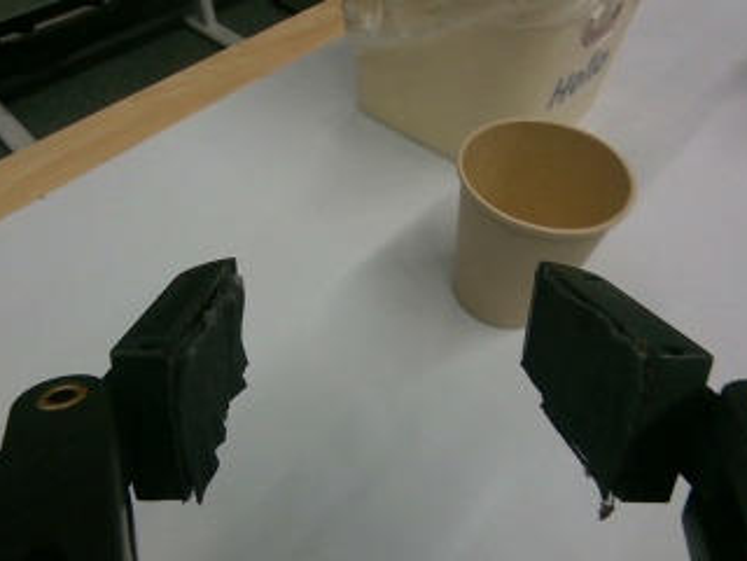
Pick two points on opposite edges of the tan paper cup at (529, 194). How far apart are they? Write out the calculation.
Physical span: about 9.2 cm
Opposite edges: (454, 283), (583, 133)
Span in pixels = sqrt((583 - 454)^2 + (283 - 133)^2) = 198 px
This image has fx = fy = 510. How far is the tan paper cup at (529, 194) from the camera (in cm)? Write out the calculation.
Distance = focal length * physical span / span in pixels = 510 * 9.2 / 198 = 23.7 cm
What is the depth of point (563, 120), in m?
0.342
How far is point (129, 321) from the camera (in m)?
0.272
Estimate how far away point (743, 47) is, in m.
0.432
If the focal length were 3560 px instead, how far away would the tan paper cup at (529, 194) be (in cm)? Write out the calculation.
Distance = focal length * physical span / span in pixels = 3560 * 9.2 / 198 = 165.4 cm
